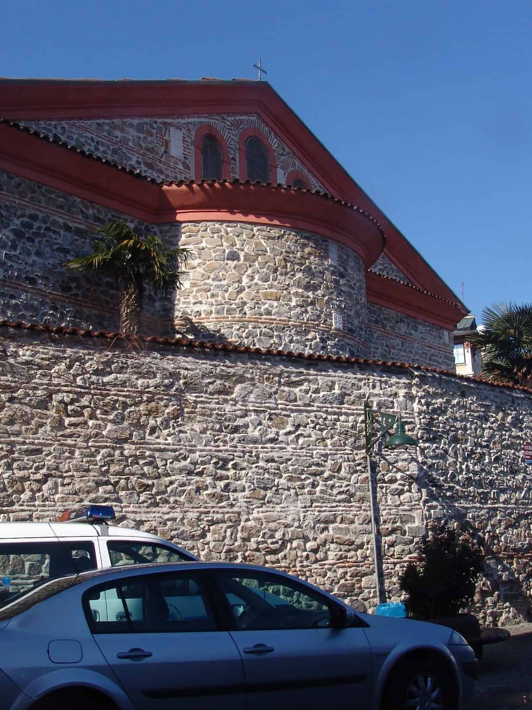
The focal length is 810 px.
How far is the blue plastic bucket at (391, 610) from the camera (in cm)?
963.3
